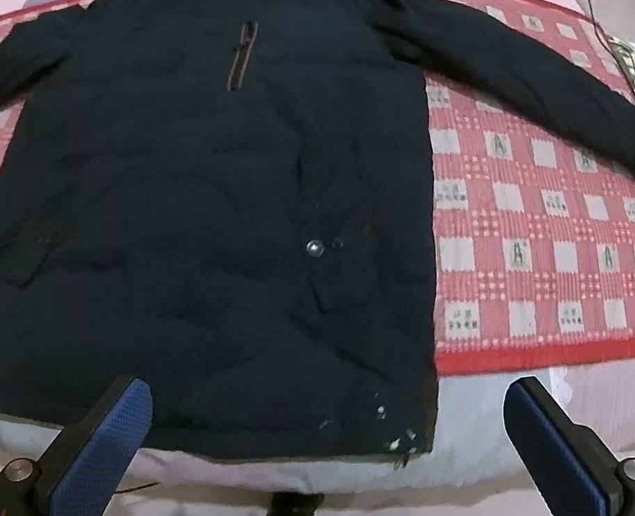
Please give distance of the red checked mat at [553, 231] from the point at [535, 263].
The distance is about 2 inches.
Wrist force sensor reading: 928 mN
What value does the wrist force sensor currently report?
928 mN
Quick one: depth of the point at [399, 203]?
Approximately 20 inches.
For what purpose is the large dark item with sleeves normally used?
Keeping a person warm when worn
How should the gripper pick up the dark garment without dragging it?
Grasp an edge gently and lift slowly
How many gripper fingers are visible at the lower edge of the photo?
Two
